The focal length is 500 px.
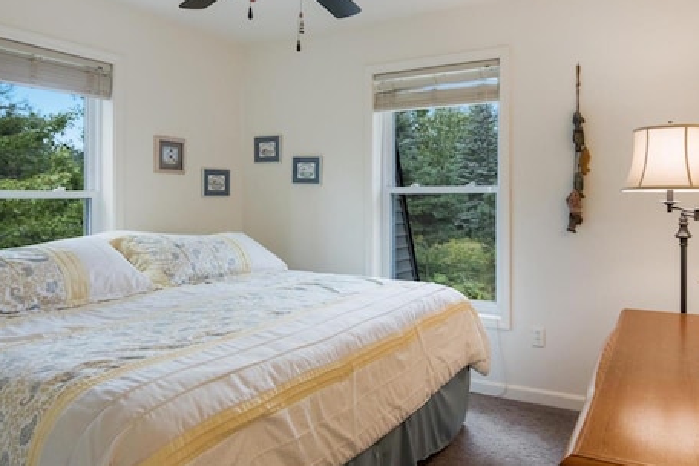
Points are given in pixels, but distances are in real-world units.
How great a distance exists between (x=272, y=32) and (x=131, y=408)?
10.4ft

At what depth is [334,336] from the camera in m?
1.85

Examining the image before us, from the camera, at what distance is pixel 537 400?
3.06 meters

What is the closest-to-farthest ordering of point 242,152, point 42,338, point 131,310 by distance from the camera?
point 42,338 → point 131,310 → point 242,152

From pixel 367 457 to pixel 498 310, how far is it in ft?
5.10

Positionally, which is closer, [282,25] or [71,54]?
[71,54]

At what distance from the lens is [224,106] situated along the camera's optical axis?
4078mm

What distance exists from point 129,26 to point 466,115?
2.29 meters

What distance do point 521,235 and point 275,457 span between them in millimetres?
2128

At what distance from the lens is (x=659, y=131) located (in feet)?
6.13

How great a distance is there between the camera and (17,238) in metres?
3.01

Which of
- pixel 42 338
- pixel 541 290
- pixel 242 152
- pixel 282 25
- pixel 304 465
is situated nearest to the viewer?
pixel 304 465

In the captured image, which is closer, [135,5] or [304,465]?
[304,465]

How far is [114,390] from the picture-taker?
132 centimetres

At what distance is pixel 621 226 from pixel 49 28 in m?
3.44

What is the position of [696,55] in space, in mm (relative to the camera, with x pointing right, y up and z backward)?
(1859, 946, -2471)

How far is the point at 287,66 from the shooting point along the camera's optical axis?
3953mm

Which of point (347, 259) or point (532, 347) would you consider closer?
point (532, 347)

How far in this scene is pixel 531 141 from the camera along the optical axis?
297 cm

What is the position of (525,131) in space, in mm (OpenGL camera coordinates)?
(1087, 631, -2990)

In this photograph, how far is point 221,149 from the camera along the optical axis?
4.08 metres

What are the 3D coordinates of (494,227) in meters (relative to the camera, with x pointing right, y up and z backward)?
(0.96, 0.04, -3.25)

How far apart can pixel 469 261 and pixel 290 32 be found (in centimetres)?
215
